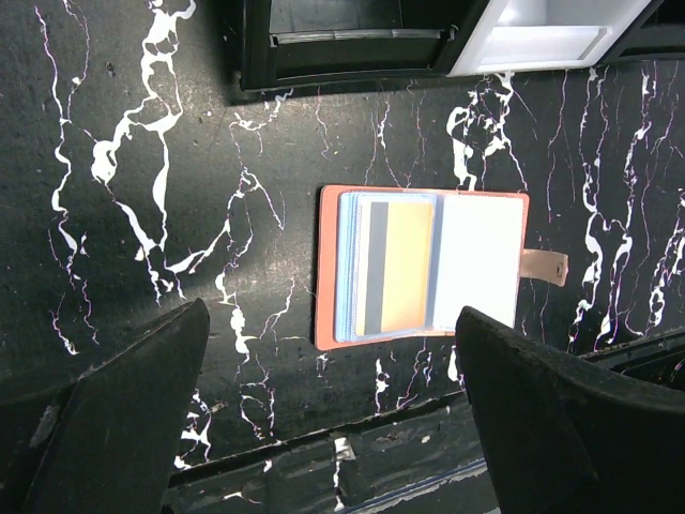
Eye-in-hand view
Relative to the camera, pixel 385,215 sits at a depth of 262 mm.
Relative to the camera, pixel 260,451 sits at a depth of 276 mm.
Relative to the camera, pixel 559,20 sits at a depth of 282 mm.
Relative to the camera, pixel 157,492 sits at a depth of 110 mm.
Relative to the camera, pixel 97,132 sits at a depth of 203 mm.
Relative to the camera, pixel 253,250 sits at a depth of 245 mm.
